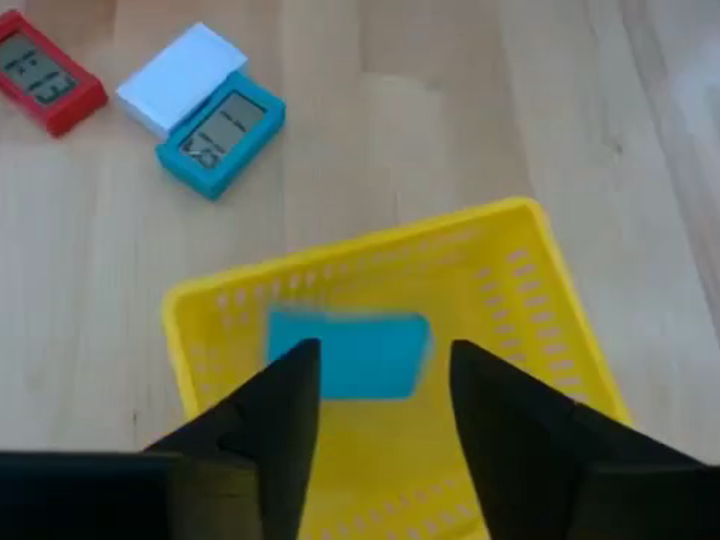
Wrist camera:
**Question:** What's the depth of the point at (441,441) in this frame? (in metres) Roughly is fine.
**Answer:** 0.23 m.

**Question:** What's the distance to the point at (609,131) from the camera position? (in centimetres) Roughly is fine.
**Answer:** The depth is 31 cm.

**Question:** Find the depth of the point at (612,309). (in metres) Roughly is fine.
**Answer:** It's about 0.27 m away.

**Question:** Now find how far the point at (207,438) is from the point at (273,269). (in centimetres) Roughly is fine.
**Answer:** I'd say 13 cm.

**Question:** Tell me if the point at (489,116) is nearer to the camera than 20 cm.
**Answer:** No

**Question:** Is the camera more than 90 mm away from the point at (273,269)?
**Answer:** Yes

